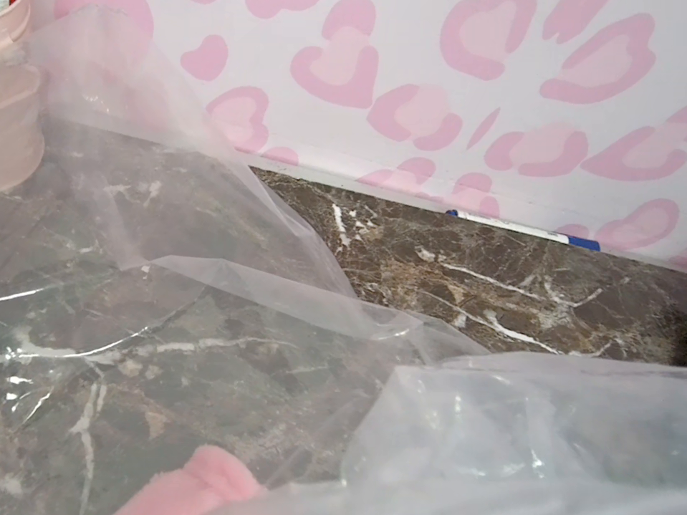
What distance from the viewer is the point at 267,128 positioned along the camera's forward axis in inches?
16.48

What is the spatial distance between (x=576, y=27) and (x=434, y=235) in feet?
0.515

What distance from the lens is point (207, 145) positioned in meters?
0.397

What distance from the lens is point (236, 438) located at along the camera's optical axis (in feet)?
0.883

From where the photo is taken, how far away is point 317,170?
0.454 meters

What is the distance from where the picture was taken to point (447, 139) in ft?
1.479

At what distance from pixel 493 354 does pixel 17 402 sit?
327mm

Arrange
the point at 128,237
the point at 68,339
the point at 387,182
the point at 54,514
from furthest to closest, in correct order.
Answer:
the point at 387,182 > the point at 128,237 > the point at 68,339 > the point at 54,514

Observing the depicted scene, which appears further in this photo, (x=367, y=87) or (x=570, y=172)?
(x=570, y=172)

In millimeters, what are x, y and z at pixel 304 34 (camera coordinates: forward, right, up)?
(368, -33, 152)

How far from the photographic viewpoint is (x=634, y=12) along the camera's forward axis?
396mm

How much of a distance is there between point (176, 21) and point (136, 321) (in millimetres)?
210

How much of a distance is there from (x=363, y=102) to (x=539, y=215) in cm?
21.1

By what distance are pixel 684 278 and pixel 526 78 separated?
252mm

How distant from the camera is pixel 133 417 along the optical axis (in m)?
0.248

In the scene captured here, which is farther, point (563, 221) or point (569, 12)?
point (563, 221)

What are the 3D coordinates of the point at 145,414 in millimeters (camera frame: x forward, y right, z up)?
(252, -112, -84)

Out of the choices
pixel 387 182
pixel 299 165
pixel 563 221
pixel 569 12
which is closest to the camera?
pixel 569 12

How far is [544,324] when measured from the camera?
0.436 metres

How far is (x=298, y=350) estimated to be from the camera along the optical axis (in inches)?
12.67

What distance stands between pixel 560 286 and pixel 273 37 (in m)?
0.305

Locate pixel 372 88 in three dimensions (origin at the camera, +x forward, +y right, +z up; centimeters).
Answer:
(40.8, 1.6, 12.3)

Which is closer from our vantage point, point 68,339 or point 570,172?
point 68,339
